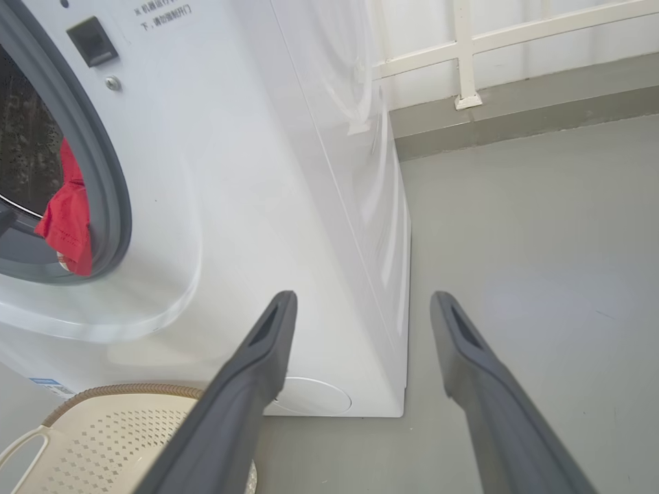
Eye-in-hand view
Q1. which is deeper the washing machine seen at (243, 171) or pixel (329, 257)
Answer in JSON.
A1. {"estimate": "pixel (329, 257)"}

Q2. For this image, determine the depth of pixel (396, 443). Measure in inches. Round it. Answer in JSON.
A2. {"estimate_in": 15}

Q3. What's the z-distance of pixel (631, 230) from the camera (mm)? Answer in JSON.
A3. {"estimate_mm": 487}

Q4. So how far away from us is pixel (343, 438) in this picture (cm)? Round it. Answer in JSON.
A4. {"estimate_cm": 41}

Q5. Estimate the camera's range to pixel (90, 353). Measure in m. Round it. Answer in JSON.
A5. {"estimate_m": 0.41}

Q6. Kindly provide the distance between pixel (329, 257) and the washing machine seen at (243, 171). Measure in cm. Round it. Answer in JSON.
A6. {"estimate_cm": 8}

